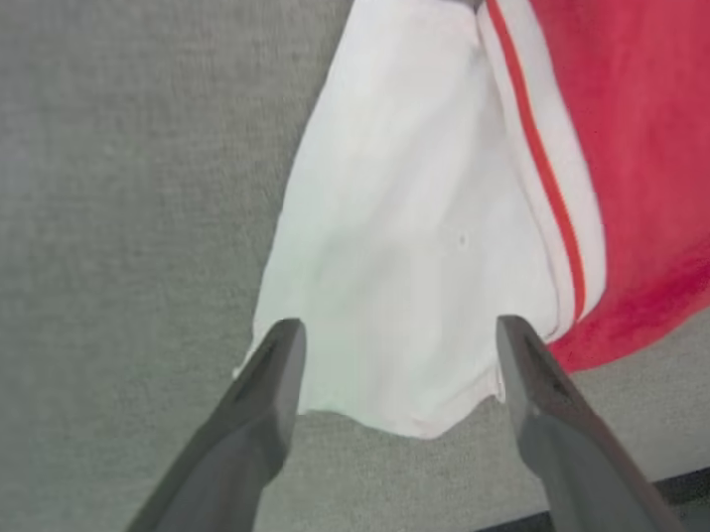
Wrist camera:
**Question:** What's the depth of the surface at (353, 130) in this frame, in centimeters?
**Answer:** 14.9 centimeters

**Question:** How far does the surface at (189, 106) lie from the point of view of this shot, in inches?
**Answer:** 5.8 inches

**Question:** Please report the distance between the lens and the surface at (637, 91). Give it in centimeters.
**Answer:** 12.8 centimeters

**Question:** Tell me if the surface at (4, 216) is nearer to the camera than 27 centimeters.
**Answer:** yes

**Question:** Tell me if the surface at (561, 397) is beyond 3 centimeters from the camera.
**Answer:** yes

